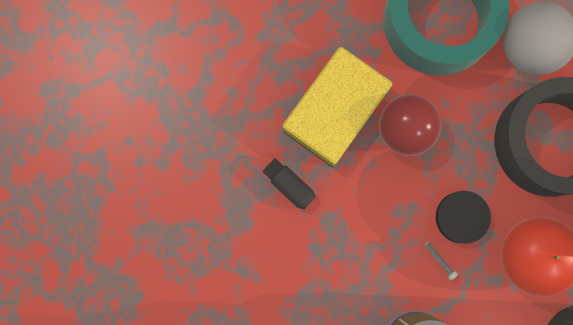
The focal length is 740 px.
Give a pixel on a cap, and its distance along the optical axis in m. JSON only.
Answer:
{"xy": [463, 217], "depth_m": 0.691}

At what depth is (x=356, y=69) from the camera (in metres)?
0.686

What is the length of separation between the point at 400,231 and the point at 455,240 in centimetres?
5.1

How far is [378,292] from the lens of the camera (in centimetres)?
69.6

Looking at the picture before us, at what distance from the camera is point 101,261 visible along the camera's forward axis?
27.62 inches

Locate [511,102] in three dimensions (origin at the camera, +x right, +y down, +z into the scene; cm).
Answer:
(21.3, -5.7, 70.2)

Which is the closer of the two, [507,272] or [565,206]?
[507,272]

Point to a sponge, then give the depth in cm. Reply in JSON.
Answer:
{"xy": [336, 106], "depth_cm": 68.2}

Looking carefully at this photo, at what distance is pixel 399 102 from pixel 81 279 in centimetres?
33.9

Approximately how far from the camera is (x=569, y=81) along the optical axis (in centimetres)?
66.7

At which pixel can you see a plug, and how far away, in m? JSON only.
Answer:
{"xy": [289, 184], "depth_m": 0.690}

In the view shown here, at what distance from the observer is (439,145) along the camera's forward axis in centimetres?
71.0

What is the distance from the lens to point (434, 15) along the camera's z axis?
2.374ft

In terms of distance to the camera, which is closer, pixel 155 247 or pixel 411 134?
pixel 411 134

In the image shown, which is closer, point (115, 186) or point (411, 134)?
point (411, 134)

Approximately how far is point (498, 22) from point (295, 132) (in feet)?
0.687

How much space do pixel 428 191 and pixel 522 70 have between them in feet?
0.466

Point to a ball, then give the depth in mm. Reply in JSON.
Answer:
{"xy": [539, 38], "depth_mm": 655}

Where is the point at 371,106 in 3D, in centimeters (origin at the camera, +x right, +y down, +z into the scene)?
(7.9, -5.1, 68.2)

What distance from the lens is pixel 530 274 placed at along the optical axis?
2.097ft

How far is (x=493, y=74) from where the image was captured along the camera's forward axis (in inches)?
28.24
